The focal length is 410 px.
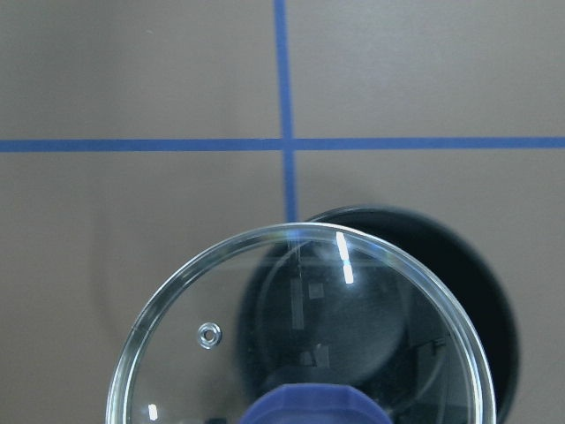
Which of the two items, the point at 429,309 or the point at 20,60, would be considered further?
the point at 20,60

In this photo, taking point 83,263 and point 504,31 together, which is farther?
point 504,31

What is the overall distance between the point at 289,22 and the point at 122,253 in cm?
24.1

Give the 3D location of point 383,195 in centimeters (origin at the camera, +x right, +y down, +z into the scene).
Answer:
(8.5, -1.5, 34.4)

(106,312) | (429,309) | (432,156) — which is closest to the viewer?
(429,309)

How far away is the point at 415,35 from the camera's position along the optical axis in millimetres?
357

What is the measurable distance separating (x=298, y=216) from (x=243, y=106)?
104 millimetres

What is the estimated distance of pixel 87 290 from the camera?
0.33 meters

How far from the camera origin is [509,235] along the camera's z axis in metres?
0.34

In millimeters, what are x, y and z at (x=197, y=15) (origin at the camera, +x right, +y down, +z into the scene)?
(-73, -170, 351)

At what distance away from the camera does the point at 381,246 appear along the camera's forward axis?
222 millimetres

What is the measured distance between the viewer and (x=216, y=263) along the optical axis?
8.76 inches

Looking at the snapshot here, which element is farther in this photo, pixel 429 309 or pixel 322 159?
pixel 322 159

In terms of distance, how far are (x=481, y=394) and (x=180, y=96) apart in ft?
0.98

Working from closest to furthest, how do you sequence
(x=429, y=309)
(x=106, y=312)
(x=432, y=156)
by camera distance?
(x=429, y=309) < (x=106, y=312) < (x=432, y=156)

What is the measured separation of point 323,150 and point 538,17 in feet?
0.76

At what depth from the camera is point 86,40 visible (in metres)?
0.34

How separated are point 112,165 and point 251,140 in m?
0.12

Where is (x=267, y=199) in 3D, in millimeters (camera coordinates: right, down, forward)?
(-13, -12, 339)

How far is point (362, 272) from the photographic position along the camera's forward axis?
0.23m

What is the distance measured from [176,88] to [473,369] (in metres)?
0.30

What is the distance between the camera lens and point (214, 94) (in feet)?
1.13

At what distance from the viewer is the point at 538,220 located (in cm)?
34.7
